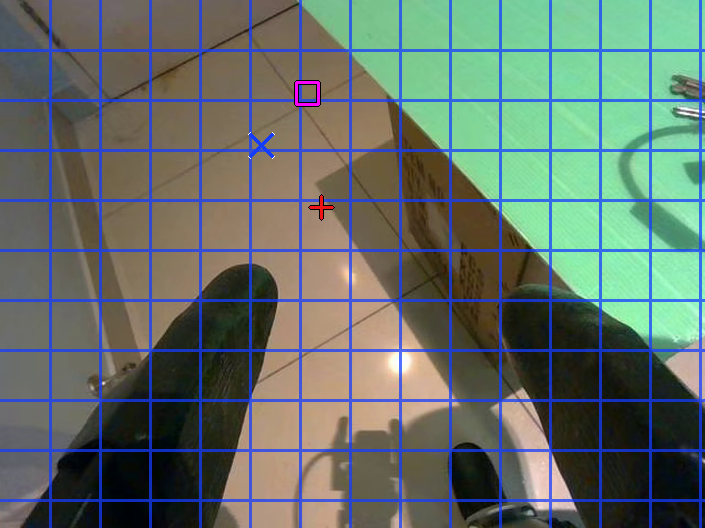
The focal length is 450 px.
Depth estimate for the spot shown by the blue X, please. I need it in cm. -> In camera coordinates, the spot shown by the blue X has a depth of 97.6 cm.
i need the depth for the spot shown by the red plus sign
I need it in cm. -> The distance from the camera to the spot shown by the red plus sign comes out to 89.3 cm.
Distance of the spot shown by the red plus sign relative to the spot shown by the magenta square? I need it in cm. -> The spot shown by the magenta square and the spot shown by the red plus sign are 30.1 cm apart.
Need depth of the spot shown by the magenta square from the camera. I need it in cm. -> The image puts the spot shown by the magenta square at a depth of 100.9 cm.
